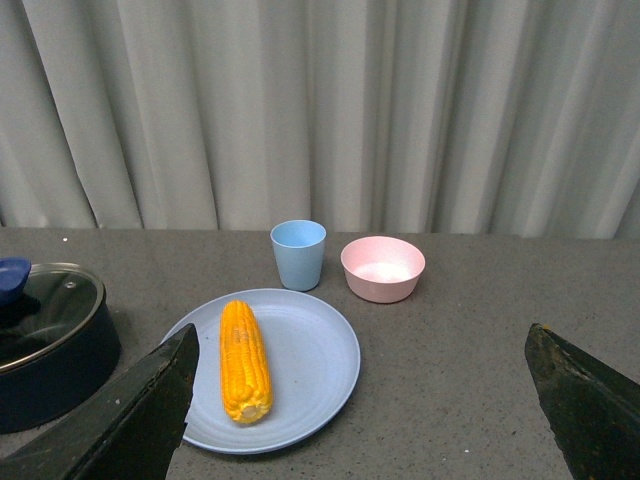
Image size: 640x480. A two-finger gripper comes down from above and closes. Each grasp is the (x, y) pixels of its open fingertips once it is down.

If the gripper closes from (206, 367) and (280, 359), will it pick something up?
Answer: Yes

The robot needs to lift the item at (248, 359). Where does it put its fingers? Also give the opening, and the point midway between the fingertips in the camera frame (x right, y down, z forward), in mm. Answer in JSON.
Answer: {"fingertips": [[211, 363], [275, 355]], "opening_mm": 69, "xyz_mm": [-85, 126, 438]}

